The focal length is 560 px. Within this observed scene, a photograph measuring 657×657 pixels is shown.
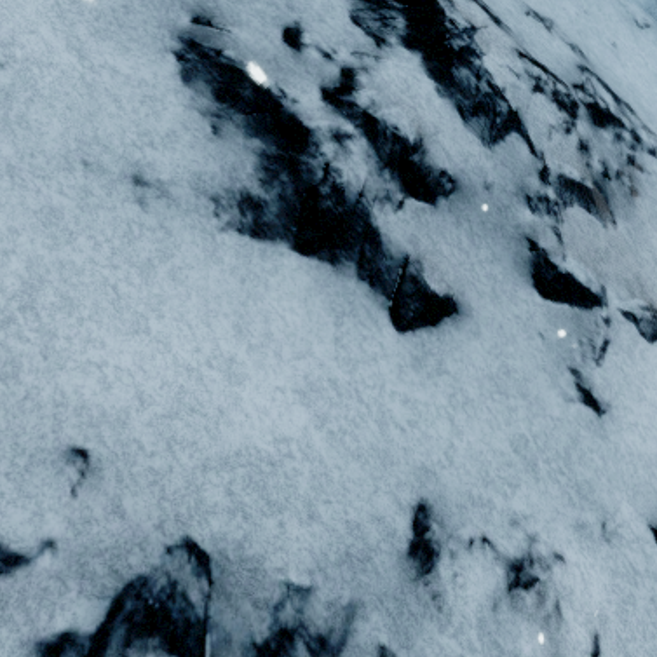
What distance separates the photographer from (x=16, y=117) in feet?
10.9

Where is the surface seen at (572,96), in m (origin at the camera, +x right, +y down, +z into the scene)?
(2.58, -2.45, 5.61)

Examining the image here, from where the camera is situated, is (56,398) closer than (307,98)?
Yes

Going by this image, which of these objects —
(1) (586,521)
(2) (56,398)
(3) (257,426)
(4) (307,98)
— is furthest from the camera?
(4) (307,98)

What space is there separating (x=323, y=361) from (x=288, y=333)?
0.28m

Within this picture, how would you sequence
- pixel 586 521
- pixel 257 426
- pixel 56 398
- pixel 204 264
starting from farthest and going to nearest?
pixel 586 521
pixel 204 264
pixel 257 426
pixel 56 398

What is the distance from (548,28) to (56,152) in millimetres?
5795

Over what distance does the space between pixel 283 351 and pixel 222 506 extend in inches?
38.5

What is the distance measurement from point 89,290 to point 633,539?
12.7 ft

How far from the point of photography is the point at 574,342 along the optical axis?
4.34 m

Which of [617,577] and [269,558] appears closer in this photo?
[269,558]

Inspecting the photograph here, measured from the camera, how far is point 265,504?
9.70ft

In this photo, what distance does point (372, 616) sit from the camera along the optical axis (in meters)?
2.86

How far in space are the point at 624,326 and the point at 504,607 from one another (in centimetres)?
268

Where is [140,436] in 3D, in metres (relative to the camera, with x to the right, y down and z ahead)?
(-0.92, 0.53, 2.87)

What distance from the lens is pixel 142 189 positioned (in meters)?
3.47

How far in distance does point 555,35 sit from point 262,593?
22.1 ft

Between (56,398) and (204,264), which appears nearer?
(56,398)

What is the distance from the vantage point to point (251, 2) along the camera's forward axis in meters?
4.36

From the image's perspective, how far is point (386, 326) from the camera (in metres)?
3.77

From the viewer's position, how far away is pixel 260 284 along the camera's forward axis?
11.7 feet

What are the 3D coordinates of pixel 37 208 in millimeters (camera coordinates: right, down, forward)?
(-1592, -671, 3171)

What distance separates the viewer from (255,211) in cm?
371
